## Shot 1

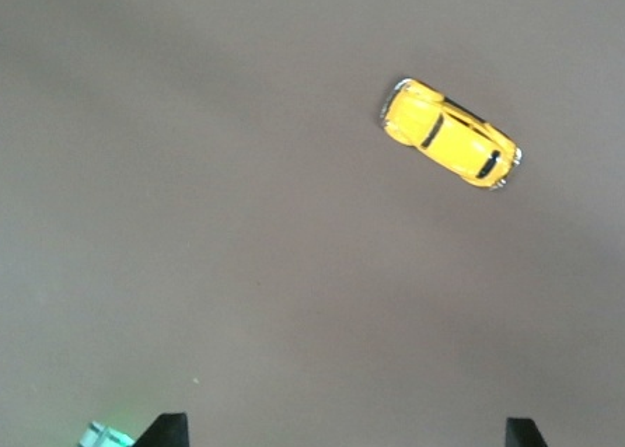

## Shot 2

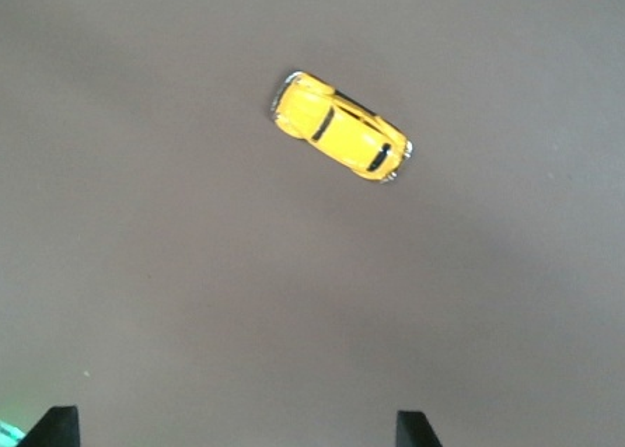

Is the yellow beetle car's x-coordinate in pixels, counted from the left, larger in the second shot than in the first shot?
no
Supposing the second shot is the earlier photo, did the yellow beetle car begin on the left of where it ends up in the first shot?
yes
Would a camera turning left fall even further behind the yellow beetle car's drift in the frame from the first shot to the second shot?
no
